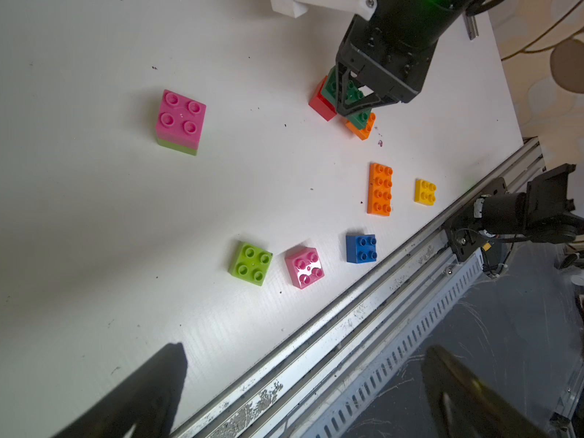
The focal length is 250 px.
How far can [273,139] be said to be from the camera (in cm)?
26.7

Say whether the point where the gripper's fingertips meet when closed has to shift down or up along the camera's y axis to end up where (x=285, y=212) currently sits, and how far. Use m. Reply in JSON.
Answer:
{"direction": "up", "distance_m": 0.056}

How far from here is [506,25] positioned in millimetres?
510

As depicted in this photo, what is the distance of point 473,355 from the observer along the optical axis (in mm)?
388

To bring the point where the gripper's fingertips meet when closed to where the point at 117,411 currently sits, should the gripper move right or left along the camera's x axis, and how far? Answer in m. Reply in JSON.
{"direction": "left", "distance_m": 0.049}

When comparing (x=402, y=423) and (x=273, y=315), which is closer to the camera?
(x=273, y=315)

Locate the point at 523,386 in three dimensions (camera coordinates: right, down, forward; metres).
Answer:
(0.448, 0.303, 0.450)

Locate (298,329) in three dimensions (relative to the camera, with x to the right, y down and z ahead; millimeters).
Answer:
(8, 115, 270)

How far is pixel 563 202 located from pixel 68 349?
1.732ft

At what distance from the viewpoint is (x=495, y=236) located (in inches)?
15.87

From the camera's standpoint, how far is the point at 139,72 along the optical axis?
0.721ft

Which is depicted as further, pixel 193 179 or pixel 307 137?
pixel 307 137

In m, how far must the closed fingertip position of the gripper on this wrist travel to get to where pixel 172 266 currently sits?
0.17

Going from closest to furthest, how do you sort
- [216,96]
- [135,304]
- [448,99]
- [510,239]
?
[135,304] → [216,96] → [510,239] → [448,99]

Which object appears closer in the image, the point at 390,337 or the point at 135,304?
the point at 135,304

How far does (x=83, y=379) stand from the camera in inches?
7.65

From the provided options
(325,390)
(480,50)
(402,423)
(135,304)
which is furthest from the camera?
(480,50)

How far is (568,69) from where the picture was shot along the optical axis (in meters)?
0.46

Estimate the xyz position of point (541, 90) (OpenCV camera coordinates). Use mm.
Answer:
(547, -263, 507)

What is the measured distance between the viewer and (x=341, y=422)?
0.920 feet

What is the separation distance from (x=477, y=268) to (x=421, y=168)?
20.0cm

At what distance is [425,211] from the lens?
0.36 metres

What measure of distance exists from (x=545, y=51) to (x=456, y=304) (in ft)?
1.75

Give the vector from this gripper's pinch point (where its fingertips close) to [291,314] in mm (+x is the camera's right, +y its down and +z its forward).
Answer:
(-5, 47, 172)

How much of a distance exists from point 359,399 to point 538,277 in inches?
19.56

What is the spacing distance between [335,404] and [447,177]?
0.35m

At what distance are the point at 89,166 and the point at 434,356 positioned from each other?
10.14 inches
